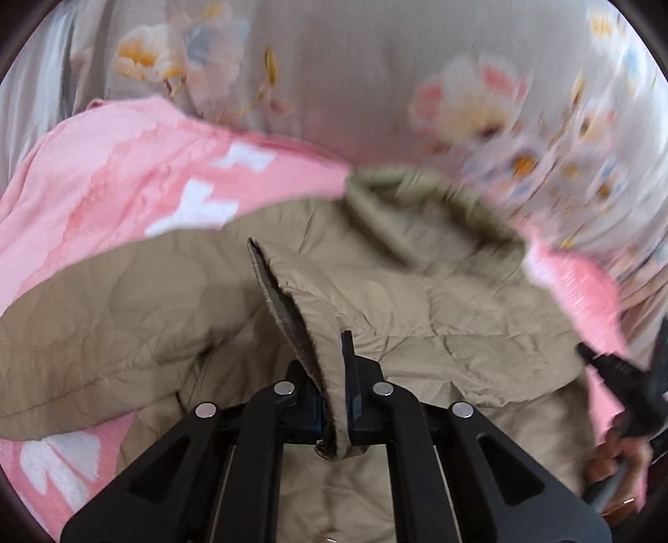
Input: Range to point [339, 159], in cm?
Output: Roughly 43.9 centimeters.
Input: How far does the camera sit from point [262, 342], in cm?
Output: Looks like 16.8 centimeters.
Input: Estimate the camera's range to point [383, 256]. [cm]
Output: Around 27.1 centimeters.
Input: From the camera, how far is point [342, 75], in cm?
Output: It's 29.1 centimeters away.
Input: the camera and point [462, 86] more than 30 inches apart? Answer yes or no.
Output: No.
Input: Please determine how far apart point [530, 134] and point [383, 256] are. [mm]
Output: About 367 millimeters apart.
